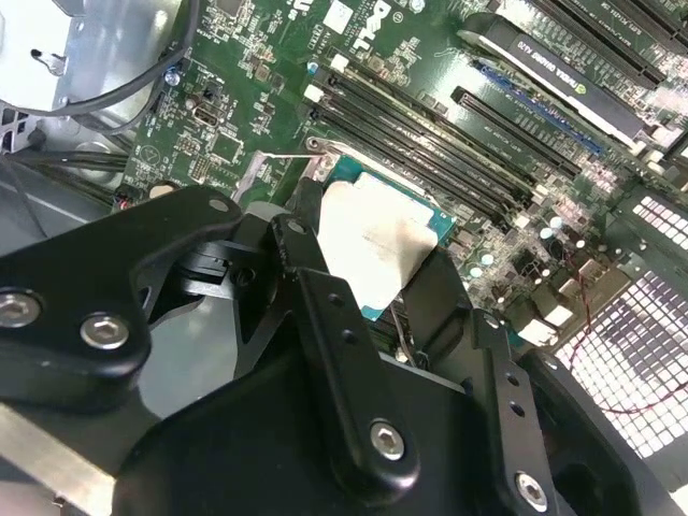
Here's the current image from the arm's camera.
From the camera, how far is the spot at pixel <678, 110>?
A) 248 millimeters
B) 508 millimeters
A
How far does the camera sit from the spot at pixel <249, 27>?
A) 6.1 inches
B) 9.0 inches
B
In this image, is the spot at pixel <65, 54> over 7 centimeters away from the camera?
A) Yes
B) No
A
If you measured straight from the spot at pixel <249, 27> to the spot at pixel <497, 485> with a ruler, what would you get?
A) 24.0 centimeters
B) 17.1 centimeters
A
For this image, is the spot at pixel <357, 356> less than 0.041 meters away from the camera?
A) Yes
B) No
B
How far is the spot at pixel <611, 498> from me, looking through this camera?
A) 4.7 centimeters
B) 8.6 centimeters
B
